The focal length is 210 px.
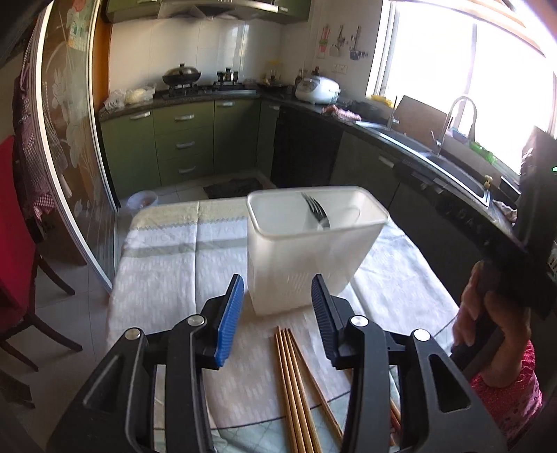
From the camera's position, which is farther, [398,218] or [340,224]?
[398,218]

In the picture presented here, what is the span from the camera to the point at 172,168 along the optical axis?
151.8 cm

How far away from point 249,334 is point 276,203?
16.9cm

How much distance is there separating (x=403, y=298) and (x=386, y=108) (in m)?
1.444

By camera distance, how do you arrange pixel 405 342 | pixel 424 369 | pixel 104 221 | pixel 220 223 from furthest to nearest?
pixel 104 221, pixel 220 223, pixel 405 342, pixel 424 369

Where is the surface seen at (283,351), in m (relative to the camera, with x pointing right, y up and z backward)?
(0.009, -0.154, -0.237)

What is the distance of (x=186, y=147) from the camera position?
4.819ft

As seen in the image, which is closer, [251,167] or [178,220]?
[178,220]

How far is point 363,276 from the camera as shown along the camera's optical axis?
34.4 cm

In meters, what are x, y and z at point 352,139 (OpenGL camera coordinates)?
(0.382, 0.444, -0.969)

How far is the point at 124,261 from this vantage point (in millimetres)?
297

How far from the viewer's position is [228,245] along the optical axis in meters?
0.362

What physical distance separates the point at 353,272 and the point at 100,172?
158.4 centimetres

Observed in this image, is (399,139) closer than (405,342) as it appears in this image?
No

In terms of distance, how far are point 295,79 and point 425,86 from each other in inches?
47.82

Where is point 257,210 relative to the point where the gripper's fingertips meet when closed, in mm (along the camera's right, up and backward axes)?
(-19, 52, -81)

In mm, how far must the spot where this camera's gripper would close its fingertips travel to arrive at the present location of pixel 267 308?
146

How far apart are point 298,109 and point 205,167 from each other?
905 millimetres

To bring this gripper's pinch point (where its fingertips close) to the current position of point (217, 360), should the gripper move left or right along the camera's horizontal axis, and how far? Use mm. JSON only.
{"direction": "left", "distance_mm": 21}

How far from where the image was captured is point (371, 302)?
30.3 centimetres

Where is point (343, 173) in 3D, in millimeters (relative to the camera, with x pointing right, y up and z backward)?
(361, 296, -1096)

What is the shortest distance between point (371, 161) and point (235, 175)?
4.230 feet

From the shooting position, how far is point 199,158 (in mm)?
1595

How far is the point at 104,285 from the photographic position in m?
0.747

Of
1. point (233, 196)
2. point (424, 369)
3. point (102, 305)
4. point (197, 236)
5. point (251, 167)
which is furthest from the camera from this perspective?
point (251, 167)

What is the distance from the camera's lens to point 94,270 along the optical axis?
2.211 feet

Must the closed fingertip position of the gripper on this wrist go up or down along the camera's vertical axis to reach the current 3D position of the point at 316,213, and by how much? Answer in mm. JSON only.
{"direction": "up", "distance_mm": 51}
